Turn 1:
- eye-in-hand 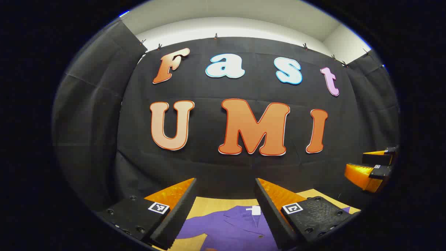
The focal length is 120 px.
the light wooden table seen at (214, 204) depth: 59 centimeters
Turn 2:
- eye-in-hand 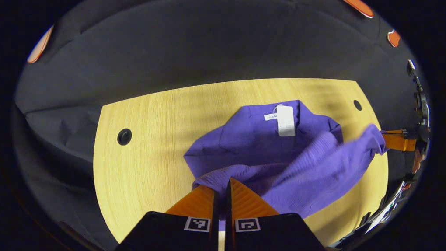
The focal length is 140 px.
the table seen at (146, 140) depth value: 33 centimeters
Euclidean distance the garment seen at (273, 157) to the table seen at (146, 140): 33 centimeters
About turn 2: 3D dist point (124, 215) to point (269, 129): 49 centimeters
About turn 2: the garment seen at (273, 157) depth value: 31 centimeters
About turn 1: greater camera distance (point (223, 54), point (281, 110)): Point (223, 54)
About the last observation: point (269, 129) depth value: 34 centimeters
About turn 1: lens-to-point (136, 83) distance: 70 centimeters
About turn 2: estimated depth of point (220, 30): 18 centimeters
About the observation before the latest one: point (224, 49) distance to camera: 70 centimeters
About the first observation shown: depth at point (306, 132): 60 centimeters
